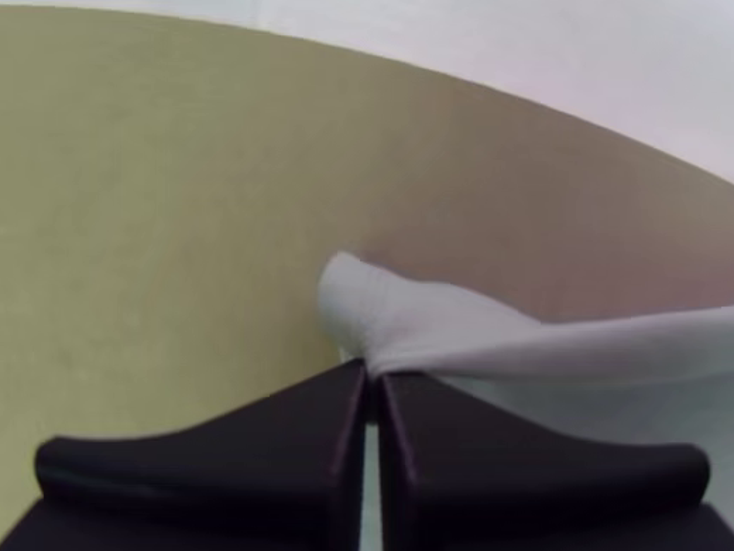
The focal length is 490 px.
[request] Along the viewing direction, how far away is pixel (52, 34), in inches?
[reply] roughly 8.3 in
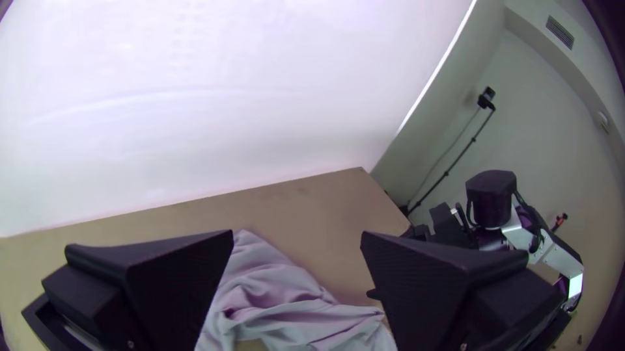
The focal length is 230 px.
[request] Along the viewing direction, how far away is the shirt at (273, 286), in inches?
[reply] roughly 14.2 in
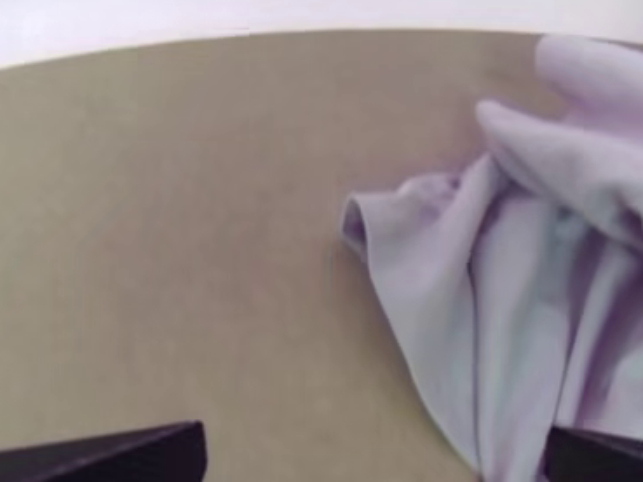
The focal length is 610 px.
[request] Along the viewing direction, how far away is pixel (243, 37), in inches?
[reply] roughly 10.6 in
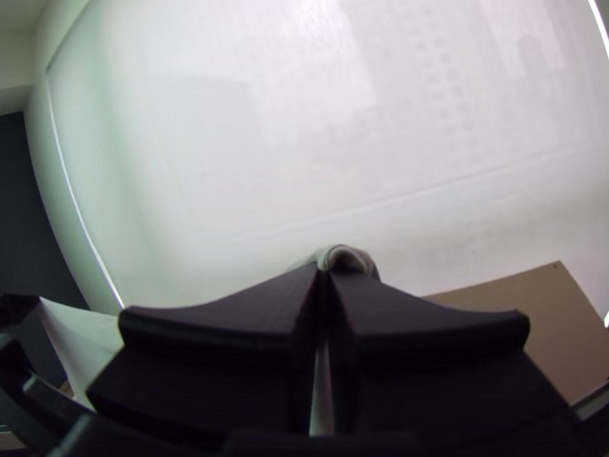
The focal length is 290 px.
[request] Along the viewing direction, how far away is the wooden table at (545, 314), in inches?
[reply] roughly 14.1 in
